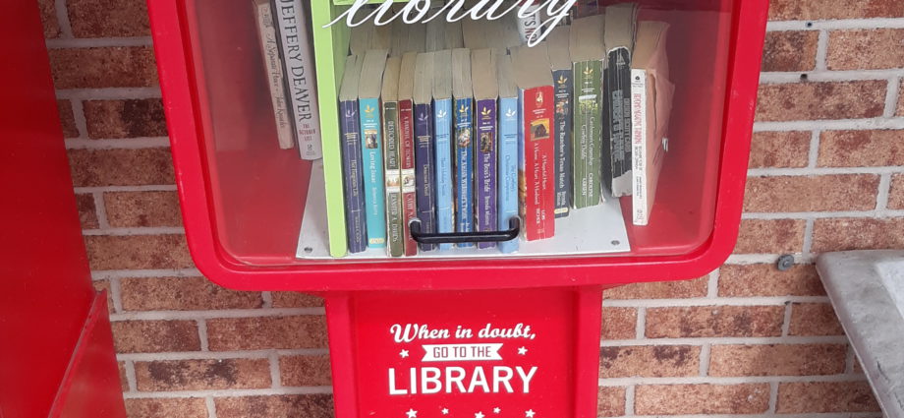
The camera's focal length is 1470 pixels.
Question: Where along the depth axis is the white shelf at x=567, y=231, counting from the camera, in m?
Answer: 1.72 metres

Question: I want the one farther from the camera, the red brick at x=183, y=295 or the book with red spine at x=407, y=147.
Answer: the red brick

Question: length the white shelf at x=567, y=231 please
Use m.
Answer: 0.38 metres

